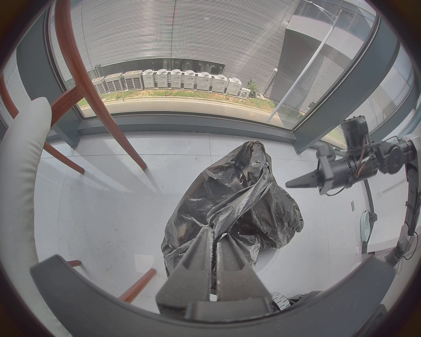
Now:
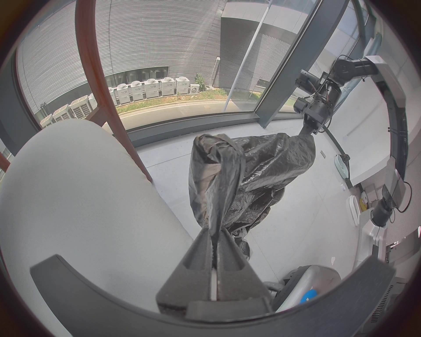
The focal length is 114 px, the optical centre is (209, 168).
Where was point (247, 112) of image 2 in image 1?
[284, 129]
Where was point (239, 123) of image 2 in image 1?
[272, 139]
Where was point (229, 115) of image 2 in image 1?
[264, 126]
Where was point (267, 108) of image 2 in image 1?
[310, 132]
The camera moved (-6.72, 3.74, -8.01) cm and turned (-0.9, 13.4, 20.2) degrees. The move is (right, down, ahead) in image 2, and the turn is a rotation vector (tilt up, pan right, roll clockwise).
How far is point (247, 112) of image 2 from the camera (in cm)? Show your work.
In image 1: (284, 129)
Lens distortion: too large to triangulate
Depth ≈ 83.8 cm
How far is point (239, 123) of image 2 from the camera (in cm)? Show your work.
In image 1: (272, 139)
Lens distortion: too large to triangulate
Depth ≈ 78.8 cm
